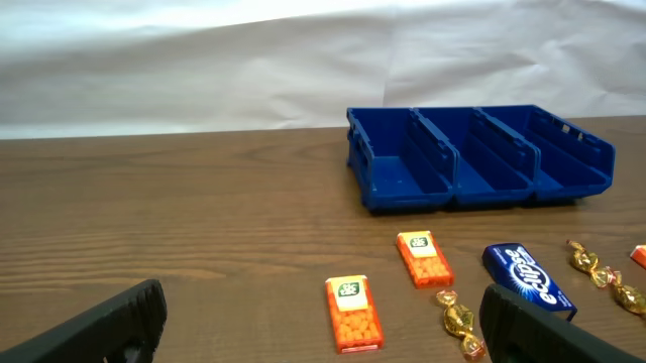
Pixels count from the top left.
I want to point straight at the gold-wrapped candy located at (x=458, y=316). In my camera view, up or down? Tell me briefly.
Answer:
Shift down.
Which do the jaws come closer to, the orange box located at (x=353, y=313) or the blue tray located at (x=436, y=156)? Tell me briefly.
Answer:
Should be the orange box.
is the gripper right of the gold-wrapped candy located at (x=458, y=316)
Answer:
No.
Along the approach direction, how far is the gold-wrapped candy located at (x=458, y=316) past the fingertips? Use millimeters. Tell me briefly.
Answer:
About 128 mm along the axis.
